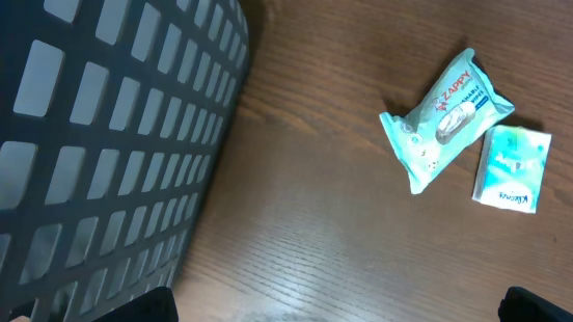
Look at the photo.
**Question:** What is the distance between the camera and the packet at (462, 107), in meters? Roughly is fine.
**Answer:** 0.30 meters.

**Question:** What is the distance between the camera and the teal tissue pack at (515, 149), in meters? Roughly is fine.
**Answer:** 0.30 meters.

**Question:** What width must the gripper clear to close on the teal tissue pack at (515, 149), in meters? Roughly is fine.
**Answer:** 0.06 meters.

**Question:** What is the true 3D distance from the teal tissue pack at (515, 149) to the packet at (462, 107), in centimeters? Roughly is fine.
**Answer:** 6 centimeters.

